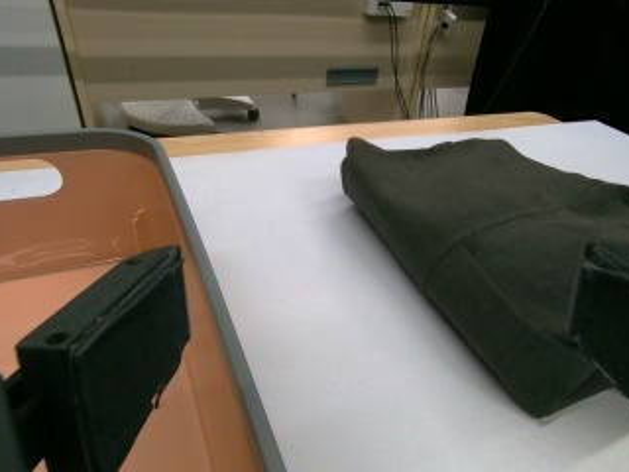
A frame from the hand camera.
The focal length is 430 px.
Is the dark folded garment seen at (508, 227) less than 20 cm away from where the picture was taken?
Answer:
no
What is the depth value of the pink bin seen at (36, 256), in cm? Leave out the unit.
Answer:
26.7
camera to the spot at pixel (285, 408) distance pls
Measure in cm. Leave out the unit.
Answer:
20.9
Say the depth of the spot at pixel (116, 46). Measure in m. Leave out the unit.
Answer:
1.251
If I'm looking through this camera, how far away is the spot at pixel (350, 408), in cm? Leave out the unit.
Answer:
21.1
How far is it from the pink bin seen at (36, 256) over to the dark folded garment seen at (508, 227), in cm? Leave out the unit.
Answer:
28.8
